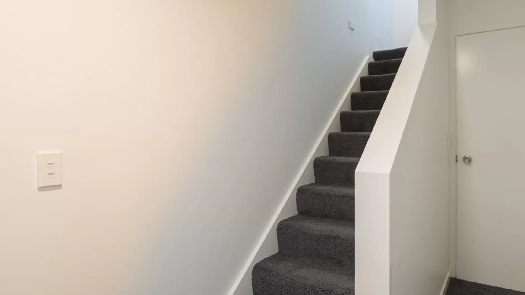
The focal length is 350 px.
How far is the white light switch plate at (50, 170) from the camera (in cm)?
113.8
